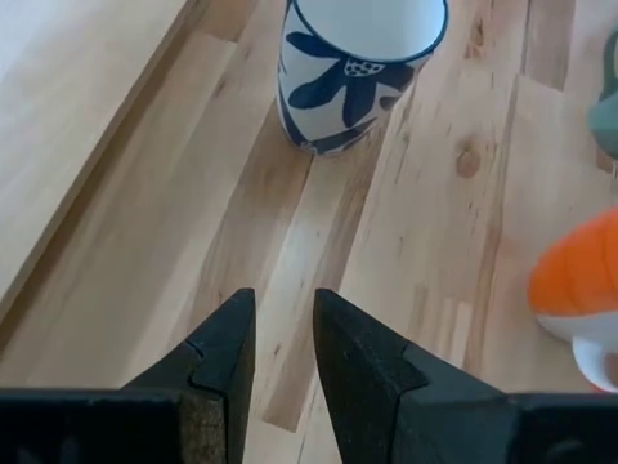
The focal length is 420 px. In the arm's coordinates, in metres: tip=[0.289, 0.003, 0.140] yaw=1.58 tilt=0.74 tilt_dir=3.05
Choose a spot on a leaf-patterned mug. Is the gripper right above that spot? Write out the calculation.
Leaf-patterned mug: at (358, 45)
Going straight down, the gripper lands at: (247, 364)
Error right in the image ≈ 0.044 m
Error up in the image ≈ 0.138 m
Image right, in the arm's axes = (cos(yaw), sin(yaw)) = (cos(1.58), sin(1.58)) = (-0.009, 1.000)
Image up, in the arm's axes = (-sin(yaw), cos(yaw)) = (-1.000, -0.009)
Move = error right × image right + error up × image up = 0.044 × (-0.009, 1.000) + 0.138 × (-1.000, -0.009) = (-0.138, 0.043) m
Goal = tip + move = (0.289, 0.003) + (-0.138, 0.043) = (0.151, 0.046) m
Distance to move = √((-0.138)² + 0.043²) = 0.145 m
Lined up (within 0.02 m)? 0.145 ≥ 0.02, so no
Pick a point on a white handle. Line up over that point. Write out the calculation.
White handle: at (590, 355)
Going straight down, the gripper lands at: (247, 364)
Error right in the image ≈ 0.189 m
Error up in the image ≈ 0.003 m
Image right, in the arm's axes = (cos(yaw), sin(yaw)) = (cos(1.58), sin(1.58)) = (-0.009, 1.000)
Image up, in the arm's axes = (-sin(yaw), cos(yaw)) = (-1.000, -0.009)
Move = error right × image right + error up × image up = 0.189 × (-0.009, 1.000) + 0.003 × (-1.000, -0.009) = (-0.005, 0.189) m
Goal = tip + move = (0.289, 0.003) + (-0.005, 0.189) = (0.284, 0.192) m
Distance to move = √((-0.005)² + 0.189²) = 0.189 m
Lined up already (within 0.02 m)? 0.189 ≥ 0.02, so no
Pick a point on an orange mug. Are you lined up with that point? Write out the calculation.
Orange mug: at (596, 275)
Going straight down, the gripper lands at: (247, 364)
Error right in the image ≈ 0.176 m
Error up in the image ≈ 0.039 m
Image right, in the arm's axes = (cos(yaw), sin(yaw)) = (cos(1.58), sin(1.58)) = (-0.009, 1.000)
Image up, in the arm's axes = (-sin(yaw), cos(yaw)) = (-1.000, -0.009)
Move = error right × image right + error up × image up = 0.176 × (-0.009, 1.000) + 0.039 × (-1.000, -0.009) = (-0.041, 0.176) m
Goal = tip + move = (0.289, 0.003) + (-0.041, 0.176) = (0.248, 0.179) m
Distance to move = √((-0.041)² + 0.176²) = 0.181 m
Lined up (within 0.02 m)? 0.181 ≥ 0.02, so no
